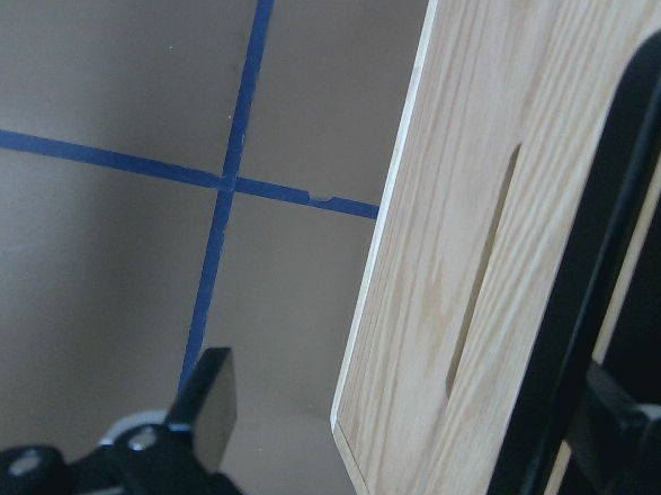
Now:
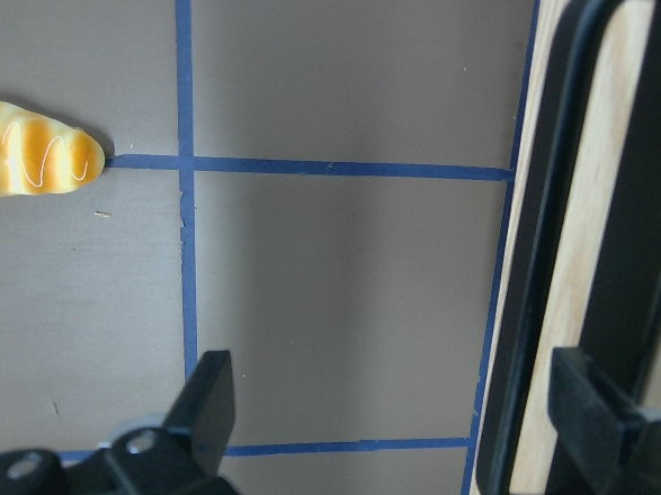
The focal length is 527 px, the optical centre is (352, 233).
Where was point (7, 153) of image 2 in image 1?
out of view
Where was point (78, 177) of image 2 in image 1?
out of view
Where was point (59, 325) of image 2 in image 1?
out of view
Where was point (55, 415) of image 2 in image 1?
out of view
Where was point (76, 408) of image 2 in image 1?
out of view
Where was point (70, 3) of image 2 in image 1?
out of view
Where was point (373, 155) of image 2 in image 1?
[43, 128]
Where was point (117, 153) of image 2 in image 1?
out of view
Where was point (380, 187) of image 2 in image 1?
[50, 169]
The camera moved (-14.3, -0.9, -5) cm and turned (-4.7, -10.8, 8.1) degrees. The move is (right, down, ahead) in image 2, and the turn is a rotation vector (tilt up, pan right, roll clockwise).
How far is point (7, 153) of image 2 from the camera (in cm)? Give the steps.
Match in image 1: out of view, so can't triangulate
Depth ≈ 31.8 cm
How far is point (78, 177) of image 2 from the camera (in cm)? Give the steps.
Match in image 1: out of view, so can't triangulate
Depth ≈ 33.4 cm
